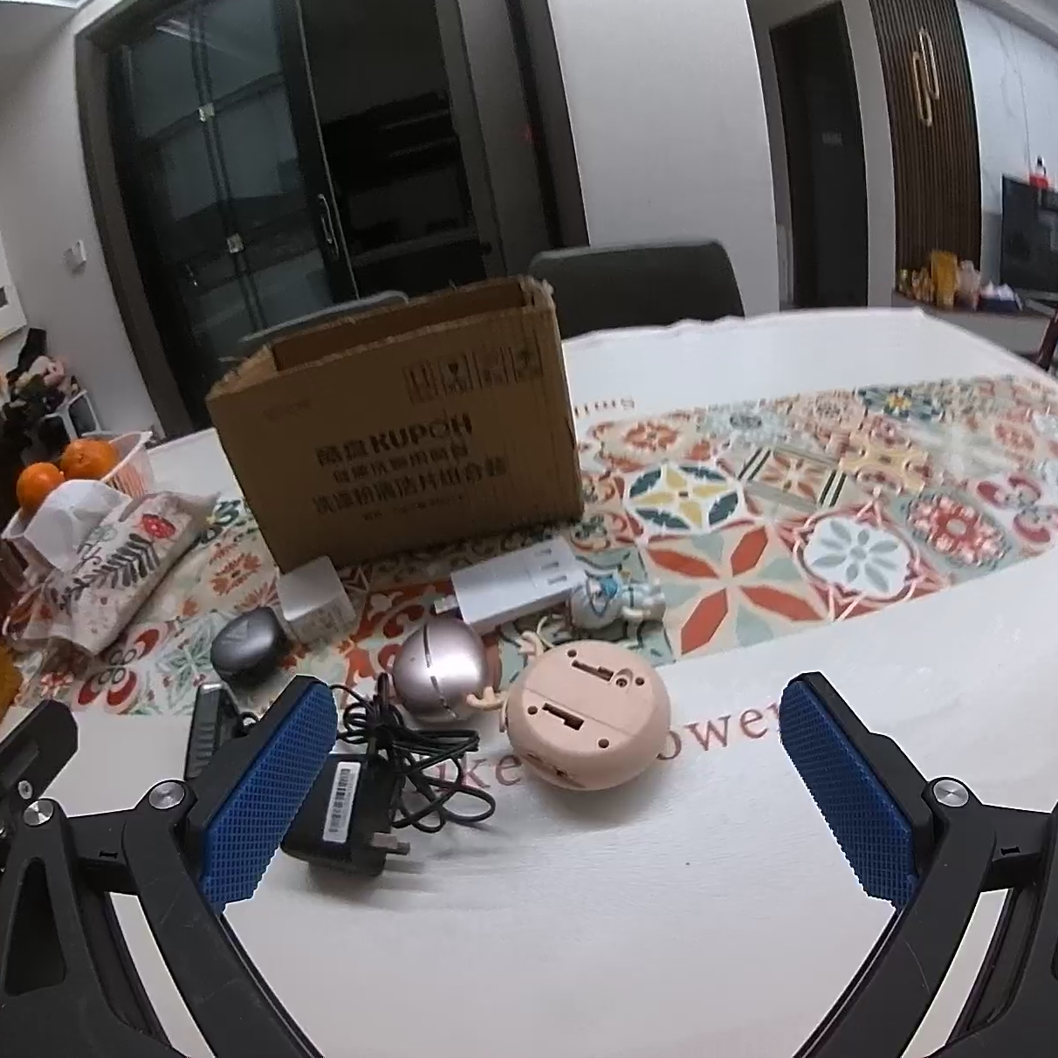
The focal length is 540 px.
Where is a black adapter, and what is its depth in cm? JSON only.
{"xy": [343, 814], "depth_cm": 18.3}
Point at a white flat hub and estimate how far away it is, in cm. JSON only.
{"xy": [518, 592], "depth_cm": 30.5}
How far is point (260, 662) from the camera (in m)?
0.28
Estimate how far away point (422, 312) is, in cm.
41.3
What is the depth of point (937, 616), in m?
0.25
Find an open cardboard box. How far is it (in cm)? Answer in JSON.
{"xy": [408, 439], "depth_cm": 32.2}
